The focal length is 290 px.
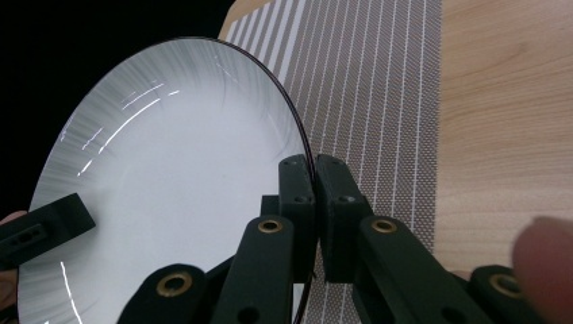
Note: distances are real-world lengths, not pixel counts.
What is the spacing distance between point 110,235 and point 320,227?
0.503 feet

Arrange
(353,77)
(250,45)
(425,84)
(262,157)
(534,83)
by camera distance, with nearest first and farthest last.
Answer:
(262,157)
(534,83)
(425,84)
(353,77)
(250,45)

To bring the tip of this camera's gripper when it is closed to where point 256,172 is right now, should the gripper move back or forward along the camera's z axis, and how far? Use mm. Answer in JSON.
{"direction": "forward", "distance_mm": 35}

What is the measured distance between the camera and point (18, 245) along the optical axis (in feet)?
0.47

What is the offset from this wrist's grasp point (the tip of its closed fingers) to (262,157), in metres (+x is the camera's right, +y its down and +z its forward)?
(-0.020, -0.009, 0.033)

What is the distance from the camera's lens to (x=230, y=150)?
0.531 feet

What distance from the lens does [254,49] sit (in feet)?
1.26

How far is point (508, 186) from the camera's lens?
0.15 metres

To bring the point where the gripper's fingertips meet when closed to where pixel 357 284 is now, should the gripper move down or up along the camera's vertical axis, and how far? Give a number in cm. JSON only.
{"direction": "down", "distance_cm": 2.5}

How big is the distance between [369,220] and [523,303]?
32 millimetres

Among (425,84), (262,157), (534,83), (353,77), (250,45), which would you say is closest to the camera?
(262,157)

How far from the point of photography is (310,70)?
296 millimetres

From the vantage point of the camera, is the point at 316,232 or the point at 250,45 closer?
the point at 316,232

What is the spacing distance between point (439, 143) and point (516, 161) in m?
0.04

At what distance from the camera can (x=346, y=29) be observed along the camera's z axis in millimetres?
288

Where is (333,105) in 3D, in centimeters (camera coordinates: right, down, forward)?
(4.1, -4.9, 25.8)

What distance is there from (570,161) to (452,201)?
0.184ft

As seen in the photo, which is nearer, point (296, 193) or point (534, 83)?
point (296, 193)

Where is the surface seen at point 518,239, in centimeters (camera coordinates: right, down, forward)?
(11.5, 3.9, 14.4)

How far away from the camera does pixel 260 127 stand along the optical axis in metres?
0.15

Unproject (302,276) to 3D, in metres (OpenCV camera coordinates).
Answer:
(0.004, 0.031, 0.079)

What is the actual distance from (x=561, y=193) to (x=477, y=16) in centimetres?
13.5

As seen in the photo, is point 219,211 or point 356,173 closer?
point 219,211

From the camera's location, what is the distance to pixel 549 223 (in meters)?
0.14

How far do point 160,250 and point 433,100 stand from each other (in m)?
0.20

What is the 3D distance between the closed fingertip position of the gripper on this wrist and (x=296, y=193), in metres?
0.03

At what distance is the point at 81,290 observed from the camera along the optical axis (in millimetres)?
169
